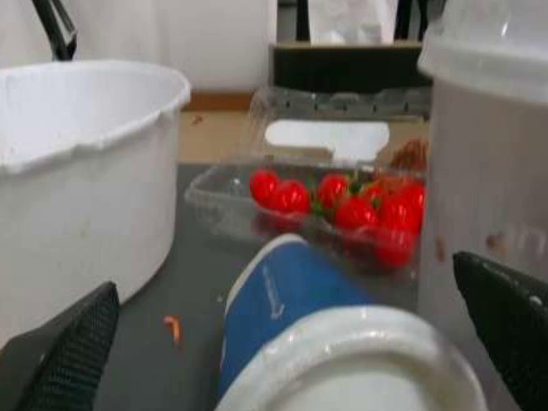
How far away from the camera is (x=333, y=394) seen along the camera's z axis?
102mm

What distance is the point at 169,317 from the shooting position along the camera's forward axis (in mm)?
258

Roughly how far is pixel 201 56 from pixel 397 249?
0.443 m

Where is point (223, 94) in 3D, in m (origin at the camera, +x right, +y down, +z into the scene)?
(-0.079, -0.128, 0.631)

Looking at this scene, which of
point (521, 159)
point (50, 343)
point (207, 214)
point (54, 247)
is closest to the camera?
point (50, 343)

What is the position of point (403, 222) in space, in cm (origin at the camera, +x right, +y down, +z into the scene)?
(9.7, 1.0, 30.9)

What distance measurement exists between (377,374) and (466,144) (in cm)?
6.1

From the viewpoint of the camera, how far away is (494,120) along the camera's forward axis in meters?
0.116

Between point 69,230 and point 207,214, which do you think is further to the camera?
point 207,214

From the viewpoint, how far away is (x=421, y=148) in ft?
1.298

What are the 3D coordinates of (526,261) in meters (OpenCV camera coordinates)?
(0.073, 0.012, 0.120)

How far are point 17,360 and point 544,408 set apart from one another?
0.111 metres

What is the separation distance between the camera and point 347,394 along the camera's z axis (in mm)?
102

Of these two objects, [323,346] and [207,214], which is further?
[207,214]

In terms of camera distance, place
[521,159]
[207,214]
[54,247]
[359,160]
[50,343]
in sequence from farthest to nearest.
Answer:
[359,160] > [207,214] > [54,247] > [521,159] > [50,343]

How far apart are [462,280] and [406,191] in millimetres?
225

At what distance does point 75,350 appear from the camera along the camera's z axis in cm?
9.0

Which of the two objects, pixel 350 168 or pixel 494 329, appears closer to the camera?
pixel 494 329

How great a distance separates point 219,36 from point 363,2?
209mm

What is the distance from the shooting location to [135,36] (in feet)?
2.074

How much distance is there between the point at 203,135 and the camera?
54.4cm

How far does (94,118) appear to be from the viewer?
0.368 m

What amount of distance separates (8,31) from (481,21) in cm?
71.1
